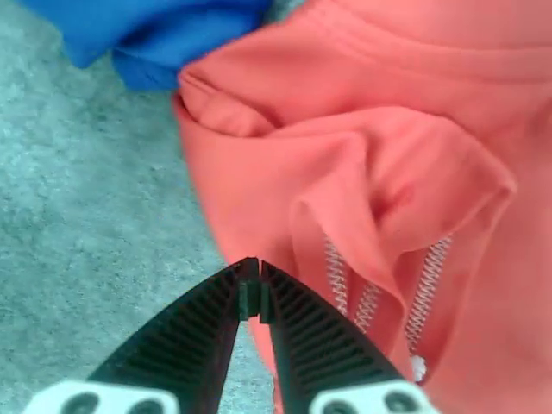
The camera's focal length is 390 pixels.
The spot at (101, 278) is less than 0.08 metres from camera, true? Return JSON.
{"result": false}
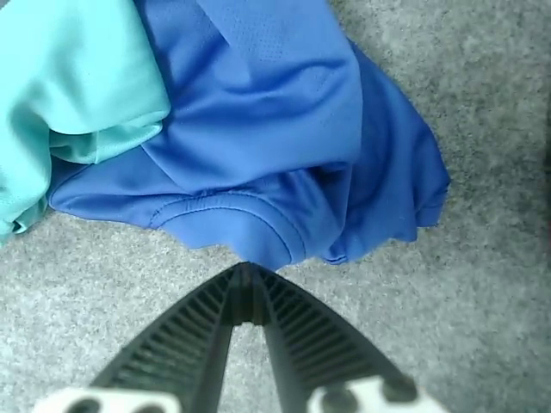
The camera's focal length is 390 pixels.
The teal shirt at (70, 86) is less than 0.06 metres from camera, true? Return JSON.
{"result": false}
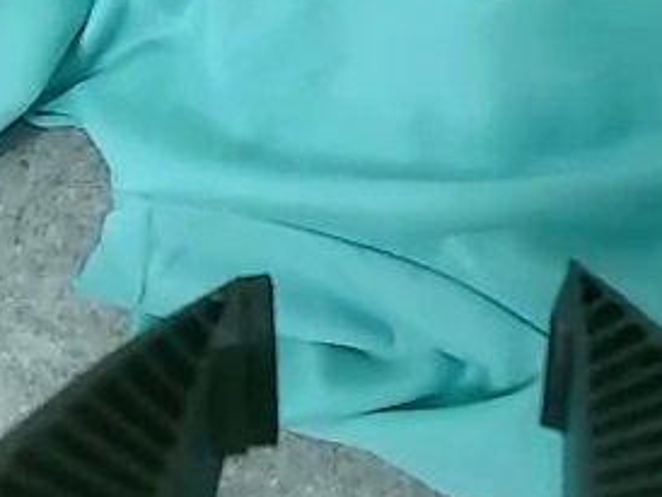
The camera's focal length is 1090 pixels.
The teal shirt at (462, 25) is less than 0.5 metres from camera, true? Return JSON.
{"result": true}
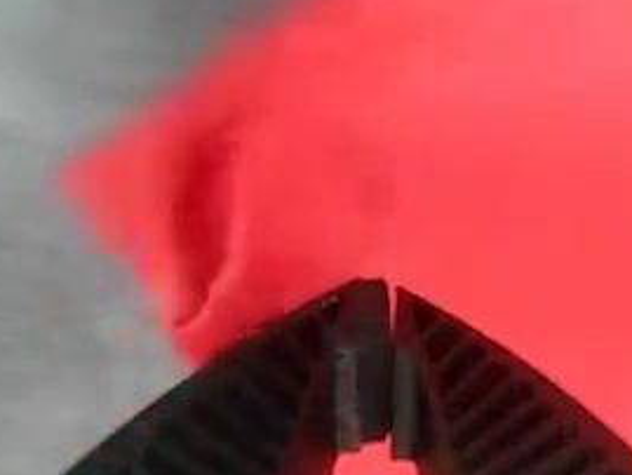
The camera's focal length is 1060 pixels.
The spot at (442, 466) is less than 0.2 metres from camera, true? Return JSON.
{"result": true}
